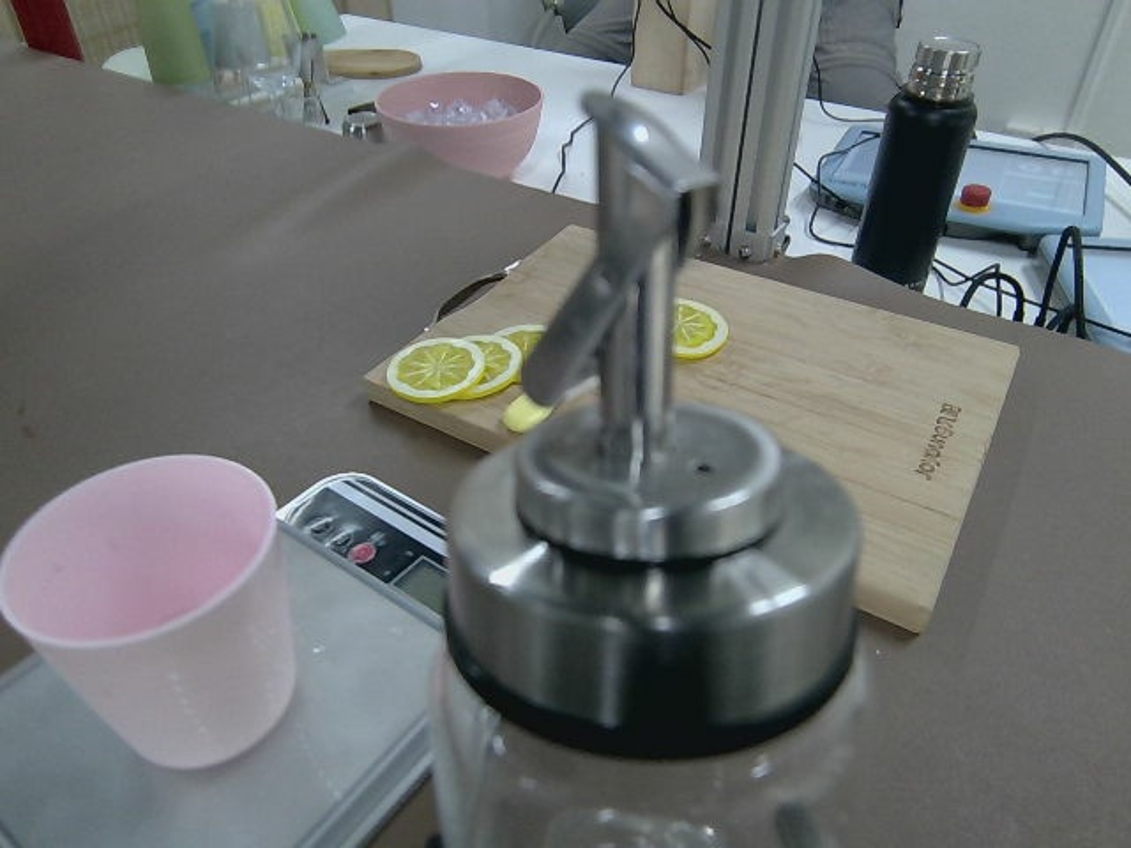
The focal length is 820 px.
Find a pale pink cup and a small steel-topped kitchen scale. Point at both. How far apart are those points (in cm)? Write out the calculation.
Pale pink cup: at (144, 582), depth ≈ 28.3 cm
Small steel-topped kitchen scale: at (343, 758), depth ≈ 27.8 cm
Offset in the image plane ≈ 9.2 cm
Depth offset = 28.3 − 27.8 = 0.5 cm
Distance = √(offset in the image plane² + depth offset²) = √(9.2² + 0.5²) = 9.2 cm
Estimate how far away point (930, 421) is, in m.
0.450
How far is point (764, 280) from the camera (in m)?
0.569
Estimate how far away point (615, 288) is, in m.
0.165
